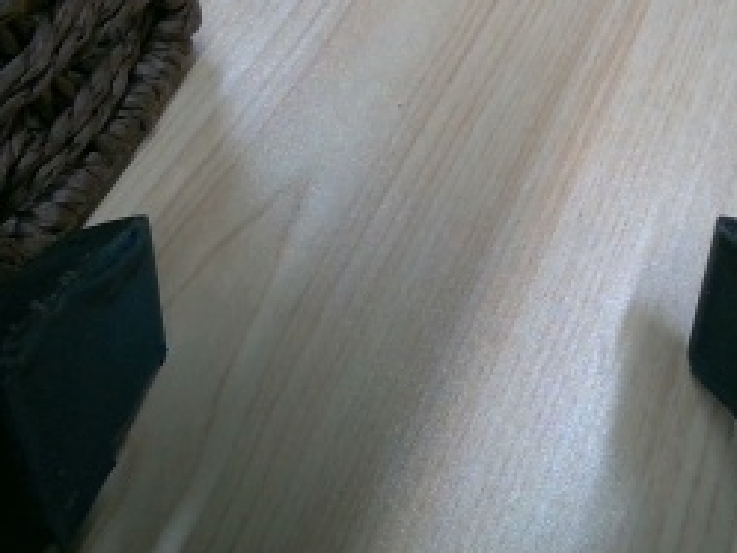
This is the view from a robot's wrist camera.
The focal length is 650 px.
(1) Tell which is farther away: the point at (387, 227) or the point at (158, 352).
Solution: point at (387, 227)
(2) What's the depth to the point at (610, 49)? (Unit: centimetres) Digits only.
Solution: 13.2
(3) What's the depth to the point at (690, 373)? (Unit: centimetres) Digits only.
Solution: 10.4
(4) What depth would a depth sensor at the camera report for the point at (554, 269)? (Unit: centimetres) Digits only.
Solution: 11.2
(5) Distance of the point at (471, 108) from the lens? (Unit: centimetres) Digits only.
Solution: 12.5
